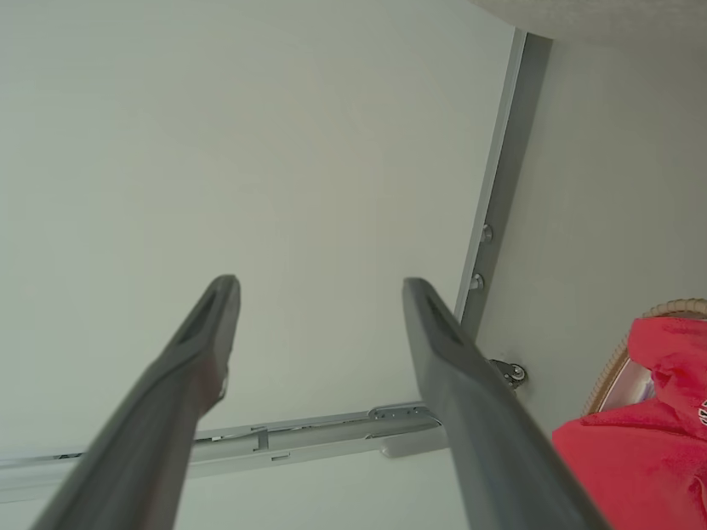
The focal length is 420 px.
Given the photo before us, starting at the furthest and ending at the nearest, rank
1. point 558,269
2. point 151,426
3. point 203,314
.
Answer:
point 558,269, point 203,314, point 151,426

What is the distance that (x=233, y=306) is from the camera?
10.1 cm

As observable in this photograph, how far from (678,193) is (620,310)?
0.167 metres

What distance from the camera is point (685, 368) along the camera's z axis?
0.317 meters

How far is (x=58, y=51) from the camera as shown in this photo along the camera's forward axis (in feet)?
1.550

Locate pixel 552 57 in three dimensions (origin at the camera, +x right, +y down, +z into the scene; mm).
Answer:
(302, -317, 657)

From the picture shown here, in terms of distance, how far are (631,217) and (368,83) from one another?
382 millimetres

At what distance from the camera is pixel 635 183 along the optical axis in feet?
1.775

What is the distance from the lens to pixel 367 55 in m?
0.574

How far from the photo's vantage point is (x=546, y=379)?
0.738m

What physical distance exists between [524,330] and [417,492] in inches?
13.67

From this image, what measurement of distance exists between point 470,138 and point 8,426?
0.988 m

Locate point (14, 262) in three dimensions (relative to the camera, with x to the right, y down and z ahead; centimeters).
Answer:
(-51.7, -0.3, 57.8)

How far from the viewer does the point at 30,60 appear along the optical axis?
1.532 ft

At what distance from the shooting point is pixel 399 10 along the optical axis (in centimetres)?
55.5

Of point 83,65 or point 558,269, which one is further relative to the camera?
point 558,269

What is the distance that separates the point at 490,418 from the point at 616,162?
1.982 feet

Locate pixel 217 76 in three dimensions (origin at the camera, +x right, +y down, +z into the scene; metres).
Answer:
(-0.182, -0.255, 0.538)

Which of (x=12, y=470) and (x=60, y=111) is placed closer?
(x=60, y=111)

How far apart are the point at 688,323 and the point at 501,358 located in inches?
22.29

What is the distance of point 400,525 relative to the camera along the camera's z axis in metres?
0.716

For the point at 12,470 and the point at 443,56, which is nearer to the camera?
the point at 443,56

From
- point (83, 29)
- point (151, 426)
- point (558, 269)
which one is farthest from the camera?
point (558, 269)
